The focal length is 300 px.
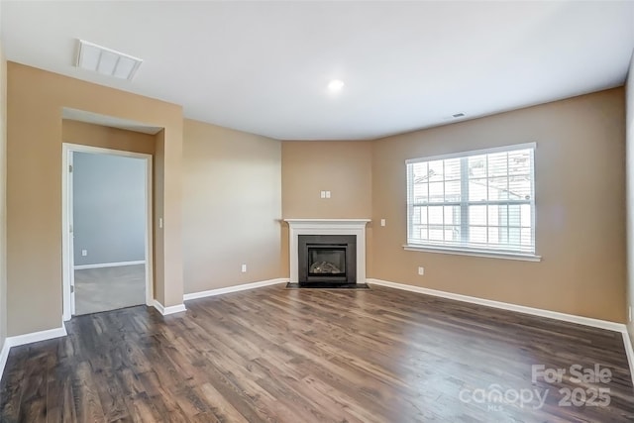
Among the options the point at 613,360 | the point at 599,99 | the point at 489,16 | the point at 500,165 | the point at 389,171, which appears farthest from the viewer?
the point at 389,171

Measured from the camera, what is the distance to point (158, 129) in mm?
3744

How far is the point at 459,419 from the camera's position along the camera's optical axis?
1.83 metres

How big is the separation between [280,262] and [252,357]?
285 cm

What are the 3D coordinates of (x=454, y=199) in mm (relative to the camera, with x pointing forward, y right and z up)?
(4477, 2016, 175)

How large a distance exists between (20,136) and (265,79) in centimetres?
229

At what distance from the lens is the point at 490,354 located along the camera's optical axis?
2.66m

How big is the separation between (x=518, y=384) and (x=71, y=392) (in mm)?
3154

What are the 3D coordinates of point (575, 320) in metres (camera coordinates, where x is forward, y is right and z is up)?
(3.41, 2.88, -1.22)

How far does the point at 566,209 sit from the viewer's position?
3.47 m

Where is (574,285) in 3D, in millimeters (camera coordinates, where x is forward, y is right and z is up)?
(3432, 2895, -837)

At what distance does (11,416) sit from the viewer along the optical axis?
6.07 feet

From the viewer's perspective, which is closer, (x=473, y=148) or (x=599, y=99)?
(x=599, y=99)

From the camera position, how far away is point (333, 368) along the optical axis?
2428mm

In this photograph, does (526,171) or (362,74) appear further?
(526,171)

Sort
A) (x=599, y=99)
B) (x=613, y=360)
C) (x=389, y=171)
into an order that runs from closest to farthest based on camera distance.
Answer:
(x=613, y=360), (x=599, y=99), (x=389, y=171)

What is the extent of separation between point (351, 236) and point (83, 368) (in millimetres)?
3952

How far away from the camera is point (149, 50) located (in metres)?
2.47

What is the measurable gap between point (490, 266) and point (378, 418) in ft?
9.79

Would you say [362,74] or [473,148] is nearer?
[362,74]

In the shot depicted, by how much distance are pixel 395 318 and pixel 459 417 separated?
1.74 metres

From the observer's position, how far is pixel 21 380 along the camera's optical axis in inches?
88.3

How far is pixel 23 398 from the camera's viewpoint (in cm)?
203
